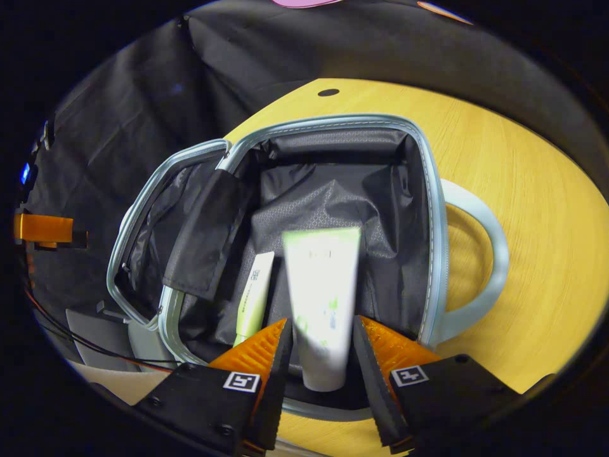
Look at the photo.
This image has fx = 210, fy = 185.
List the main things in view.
Open bag, two tubes, gripper fingers, wooden table, black fabric
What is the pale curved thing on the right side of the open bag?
It is the bag's carrying handle.
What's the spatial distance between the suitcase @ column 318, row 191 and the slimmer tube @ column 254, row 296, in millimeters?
148 mm
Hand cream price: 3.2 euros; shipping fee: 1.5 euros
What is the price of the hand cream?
3.2 euros
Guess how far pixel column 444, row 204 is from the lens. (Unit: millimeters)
119 mm
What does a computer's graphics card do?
It processes and renders the images that are shown on the screen.
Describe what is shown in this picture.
A gripper with orange fingers is at a larger white and green tube in an open, black-lined bag on a yellow wooden table, with a smaller tube lying beside it.
